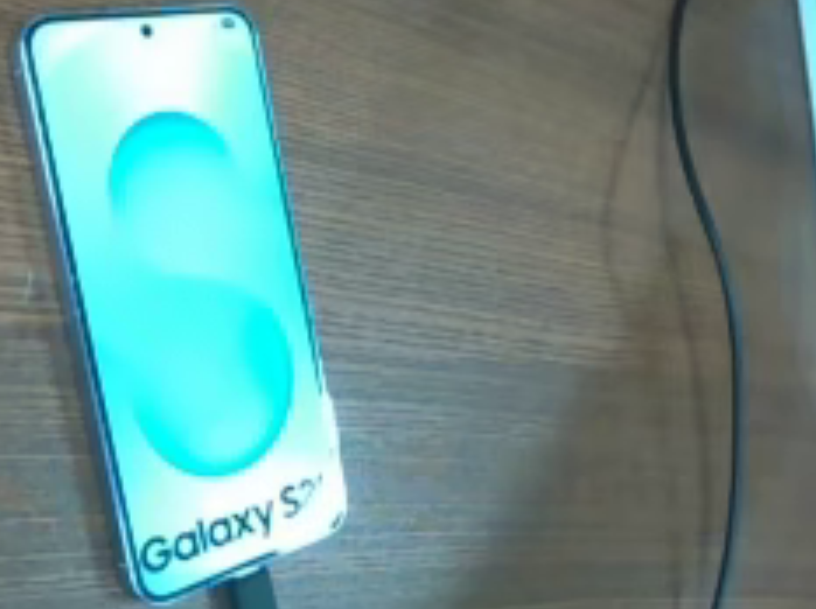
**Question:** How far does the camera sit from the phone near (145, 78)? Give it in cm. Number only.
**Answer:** 28.3

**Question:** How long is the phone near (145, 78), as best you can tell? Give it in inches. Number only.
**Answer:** 5.8

